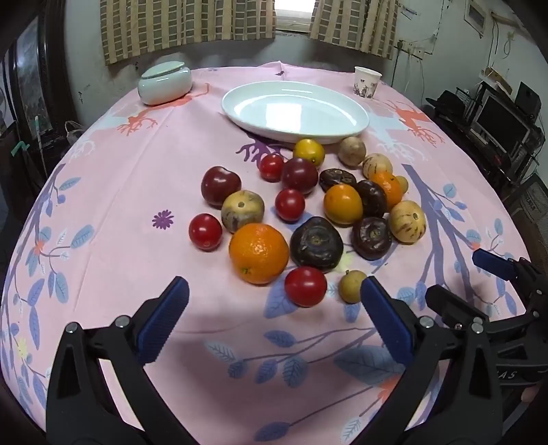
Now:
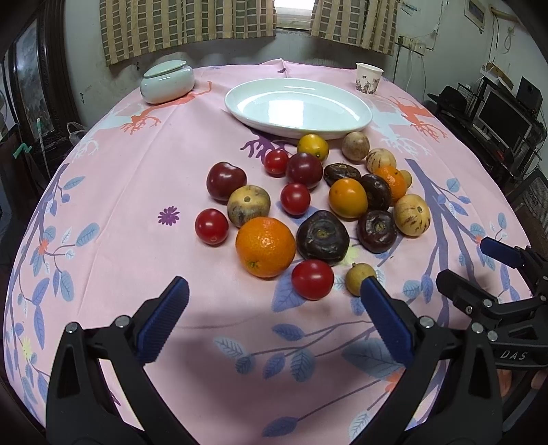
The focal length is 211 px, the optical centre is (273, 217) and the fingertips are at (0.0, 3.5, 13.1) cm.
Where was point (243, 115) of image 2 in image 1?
[239, 118]
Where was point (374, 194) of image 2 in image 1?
[369, 201]
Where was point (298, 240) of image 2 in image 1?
[292, 246]
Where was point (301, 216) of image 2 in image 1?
[295, 222]
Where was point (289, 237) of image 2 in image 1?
[282, 243]
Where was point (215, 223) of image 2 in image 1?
[208, 228]
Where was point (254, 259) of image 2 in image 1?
[247, 265]
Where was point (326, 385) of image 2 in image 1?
[318, 391]
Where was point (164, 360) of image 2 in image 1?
[163, 361]
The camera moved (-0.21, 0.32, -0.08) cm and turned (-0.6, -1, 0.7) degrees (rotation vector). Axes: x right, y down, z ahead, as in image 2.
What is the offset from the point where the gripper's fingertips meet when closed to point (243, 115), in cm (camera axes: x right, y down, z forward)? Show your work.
In image 1: (239, 118)
Lens distortion: small
Corrected for the turn = (239, 118) rotated by (0.6, 1, -0.7) degrees = (241, 116)
Disparity in x = 241 - 243 = -2 px, too small to triangulate
Depth ≈ 26.3 cm
Right of the camera ≈ -4.2 cm
Down from the camera ≈ -13.9 cm
From the fingertips = (right, down, depth) - fingertips = (-4.2, -13.9, 26.3) - (0.0, 3.5, 13.1) = (-4.2, -17.4, 13.2) cm
Between the fingers? no
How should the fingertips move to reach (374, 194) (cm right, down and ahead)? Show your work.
In image 1: (369, 201)
Lens distortion: small
Corrected for the turn = (369, 201) rotated by (0.6, 1, -0.7) degrees = (373, 197)
Disparity in y = 197 - 194 = 3 px, too small to triangulate
Depth ≈ 19.4 cm
Right of the camera ≈ 10.1 cm
Down from the camera ≈ -2.2 cm
From the fingertips = (right, down, depth) - fingertips = (10.1, -2.2, 19.4) - (0.0, 3.5, 13.1) = (10.1, -5.7, 6.3) cm
Between the fingers? no
